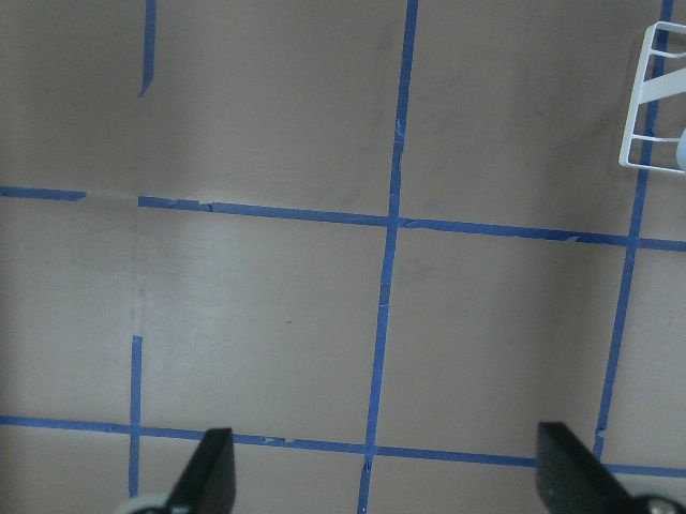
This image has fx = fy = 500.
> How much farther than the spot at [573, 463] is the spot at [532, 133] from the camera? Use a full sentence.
The range offset of the spot at [532, 133] beyond the spot at [573, 463] is 0.35 meters.
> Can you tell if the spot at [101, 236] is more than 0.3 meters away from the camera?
yes
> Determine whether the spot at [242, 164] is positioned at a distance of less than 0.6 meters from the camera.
yes
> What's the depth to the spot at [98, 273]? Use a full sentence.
The distance from the camera to the spot at [98, 273] is 0.50 meters.
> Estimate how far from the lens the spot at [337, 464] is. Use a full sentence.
Seen from the camera, the spot at [337, 464] lies at a depth of 0.53 meters.
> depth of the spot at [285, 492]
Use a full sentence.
From the lens, the spot at [285, 492] is about 0.53 meters away.
